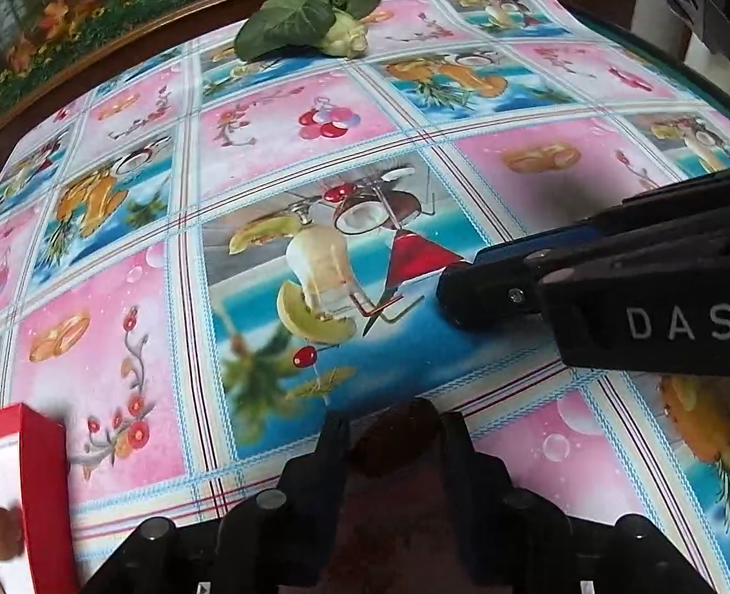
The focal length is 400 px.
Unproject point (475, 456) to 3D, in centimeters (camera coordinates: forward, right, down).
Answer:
(8.9, 2.7, 3.9)

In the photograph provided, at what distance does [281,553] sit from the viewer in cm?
6.3

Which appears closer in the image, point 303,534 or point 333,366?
point 303,534

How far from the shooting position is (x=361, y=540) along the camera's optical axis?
0.108 meters

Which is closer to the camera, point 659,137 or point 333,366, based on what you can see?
point 333,366

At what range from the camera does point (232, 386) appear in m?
0.145

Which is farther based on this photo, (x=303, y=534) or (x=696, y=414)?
(x=696, y=414)

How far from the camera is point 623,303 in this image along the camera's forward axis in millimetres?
59

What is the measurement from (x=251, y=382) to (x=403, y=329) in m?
0.061

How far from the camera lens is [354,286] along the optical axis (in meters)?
0.164

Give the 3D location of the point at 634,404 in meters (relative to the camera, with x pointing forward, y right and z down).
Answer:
(0.119, 0.099, 0.039)

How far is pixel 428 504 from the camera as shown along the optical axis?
11.2 cm

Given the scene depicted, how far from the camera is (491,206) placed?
182 mm

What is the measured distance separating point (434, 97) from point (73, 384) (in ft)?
0.921

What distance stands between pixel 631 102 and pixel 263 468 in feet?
1.167

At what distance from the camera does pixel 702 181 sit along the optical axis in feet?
0.288

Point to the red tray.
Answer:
(41, 465)

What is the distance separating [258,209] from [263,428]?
0.376 ft
